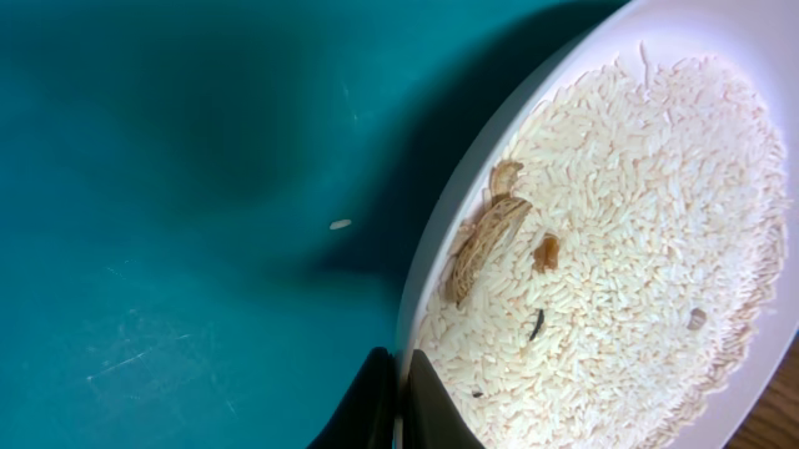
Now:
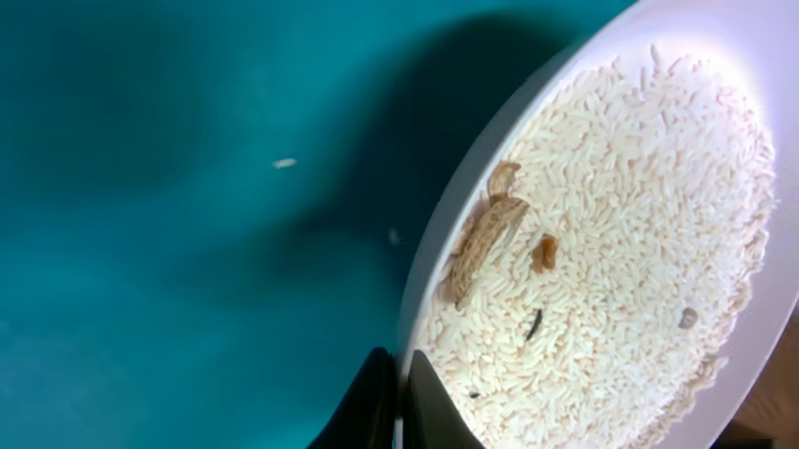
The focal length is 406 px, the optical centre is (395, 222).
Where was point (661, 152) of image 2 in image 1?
moved
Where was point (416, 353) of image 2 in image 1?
on the gripper
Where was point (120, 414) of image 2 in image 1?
out of view
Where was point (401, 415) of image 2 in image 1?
on the gripper
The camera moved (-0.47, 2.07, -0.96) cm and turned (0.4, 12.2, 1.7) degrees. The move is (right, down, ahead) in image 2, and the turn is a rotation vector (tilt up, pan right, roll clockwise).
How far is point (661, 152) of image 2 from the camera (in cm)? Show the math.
Match in image 1: it moved, so can't triangulate
Depth by eye ~ 13.3 cm
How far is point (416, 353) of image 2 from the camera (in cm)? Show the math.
Match in image 1: it moves with the camera, so can't triangulate
Depth by eye ~ 8.9 cm
